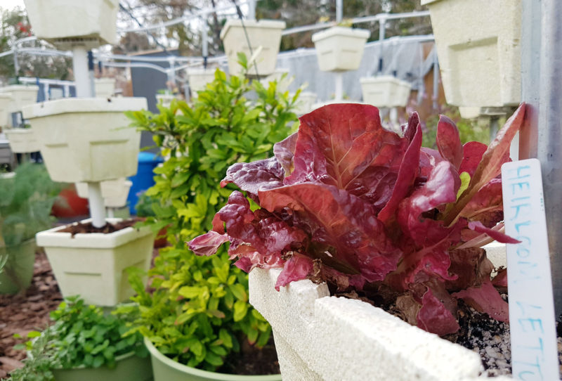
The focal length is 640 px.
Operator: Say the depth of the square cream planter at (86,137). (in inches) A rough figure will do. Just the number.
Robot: 53
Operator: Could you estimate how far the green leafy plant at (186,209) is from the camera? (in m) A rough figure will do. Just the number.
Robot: 1.08
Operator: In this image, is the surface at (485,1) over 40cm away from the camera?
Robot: Yes.
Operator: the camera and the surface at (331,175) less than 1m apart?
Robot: Yes.
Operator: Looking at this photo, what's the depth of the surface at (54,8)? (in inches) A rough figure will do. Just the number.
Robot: 51
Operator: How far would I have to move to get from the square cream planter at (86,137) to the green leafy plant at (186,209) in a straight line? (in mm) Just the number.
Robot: 394
